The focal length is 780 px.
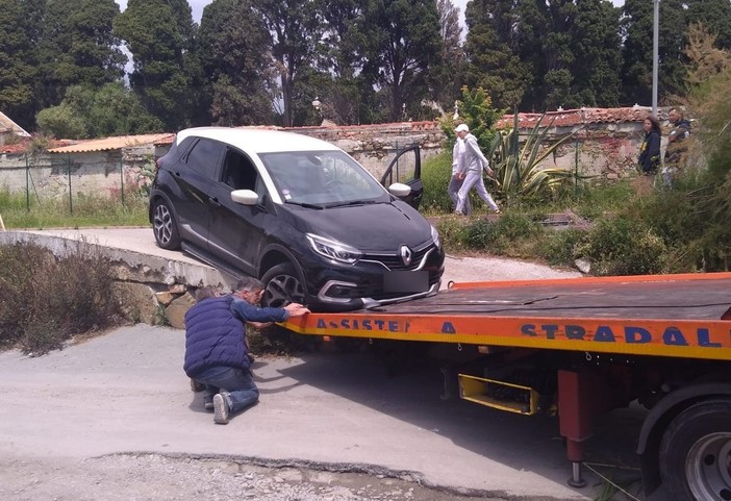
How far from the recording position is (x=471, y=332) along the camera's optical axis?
17.2ft

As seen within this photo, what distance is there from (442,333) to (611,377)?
121 centimetres

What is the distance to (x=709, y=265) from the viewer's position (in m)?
9.30

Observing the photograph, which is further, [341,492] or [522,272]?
[522,272]

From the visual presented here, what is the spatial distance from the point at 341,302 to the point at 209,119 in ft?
150

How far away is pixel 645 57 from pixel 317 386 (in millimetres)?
40952

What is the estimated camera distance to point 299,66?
48.7 meters

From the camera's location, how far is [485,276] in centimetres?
1017

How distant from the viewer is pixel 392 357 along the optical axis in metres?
7.26

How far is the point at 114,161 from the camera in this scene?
22.8 meters

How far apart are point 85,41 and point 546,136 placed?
4634 centimetres

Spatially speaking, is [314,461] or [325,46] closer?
[314,461]

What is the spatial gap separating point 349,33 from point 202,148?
35180 mm

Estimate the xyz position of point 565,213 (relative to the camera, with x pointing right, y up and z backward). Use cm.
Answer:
(310, 58, -1205)

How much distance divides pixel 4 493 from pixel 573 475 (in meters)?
3.98

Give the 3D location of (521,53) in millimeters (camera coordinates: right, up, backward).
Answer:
(8272, 10458, -41406)

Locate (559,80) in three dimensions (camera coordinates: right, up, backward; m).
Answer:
(9.79, 8.56, -39.28)

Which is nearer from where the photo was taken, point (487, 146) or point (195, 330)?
point (195, 330)

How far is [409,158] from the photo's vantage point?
17.8 meters

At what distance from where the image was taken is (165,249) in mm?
9875

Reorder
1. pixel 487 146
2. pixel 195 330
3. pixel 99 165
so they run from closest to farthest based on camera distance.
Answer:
pixel 195 330
pixel 487 146
pixel 99 165

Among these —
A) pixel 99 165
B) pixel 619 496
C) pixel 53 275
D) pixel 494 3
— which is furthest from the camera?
pixel 494 3

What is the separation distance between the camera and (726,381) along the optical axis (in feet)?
13.3
